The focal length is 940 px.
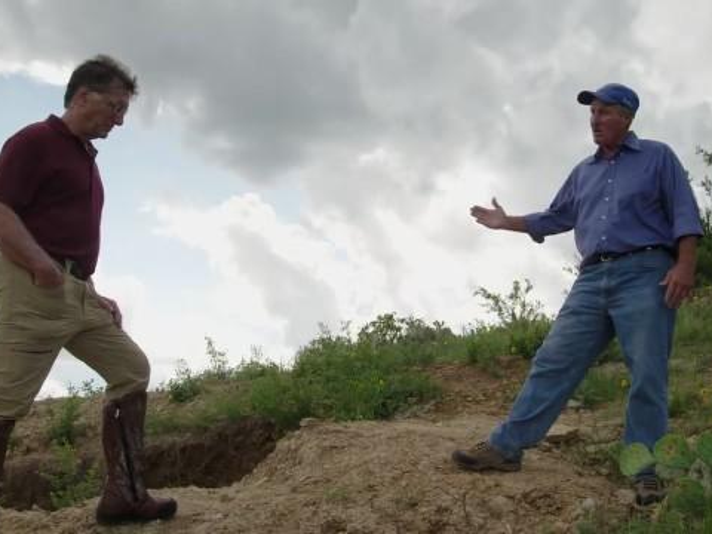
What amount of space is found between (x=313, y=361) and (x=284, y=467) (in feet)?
6.85

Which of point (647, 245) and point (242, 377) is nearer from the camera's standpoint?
point (647, 245)

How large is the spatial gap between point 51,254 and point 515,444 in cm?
238

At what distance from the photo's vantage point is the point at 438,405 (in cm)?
688

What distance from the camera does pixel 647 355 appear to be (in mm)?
4239

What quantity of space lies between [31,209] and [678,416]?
396 centimetres

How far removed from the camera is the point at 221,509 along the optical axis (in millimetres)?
4845

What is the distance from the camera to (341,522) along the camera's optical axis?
172 inches

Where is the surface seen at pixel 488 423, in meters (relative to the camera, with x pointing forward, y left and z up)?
(6.18, -0.87, -1.02)

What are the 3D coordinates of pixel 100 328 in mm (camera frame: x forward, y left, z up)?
(4430, 1204, -290)

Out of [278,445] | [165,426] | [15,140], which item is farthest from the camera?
[165,426]

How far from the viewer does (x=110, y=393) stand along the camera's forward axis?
4594 mm

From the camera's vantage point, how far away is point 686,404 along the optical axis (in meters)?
5.91

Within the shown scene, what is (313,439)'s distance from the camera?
5.78 metres

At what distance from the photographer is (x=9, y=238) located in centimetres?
392

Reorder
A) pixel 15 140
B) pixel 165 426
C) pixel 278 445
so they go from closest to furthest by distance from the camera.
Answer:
pixel 15 140
pixel 278 445
pixel 165 426

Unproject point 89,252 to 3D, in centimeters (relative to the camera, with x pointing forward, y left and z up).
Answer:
(437, 124, 7)

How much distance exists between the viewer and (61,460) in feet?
22.7

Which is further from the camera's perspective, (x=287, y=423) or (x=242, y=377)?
(x=242, y=377)

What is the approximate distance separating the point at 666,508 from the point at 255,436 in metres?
3.68

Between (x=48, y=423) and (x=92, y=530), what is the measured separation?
3.32 metres

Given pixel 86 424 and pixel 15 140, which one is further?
pixel 86 424

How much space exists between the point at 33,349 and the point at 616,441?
127 inches
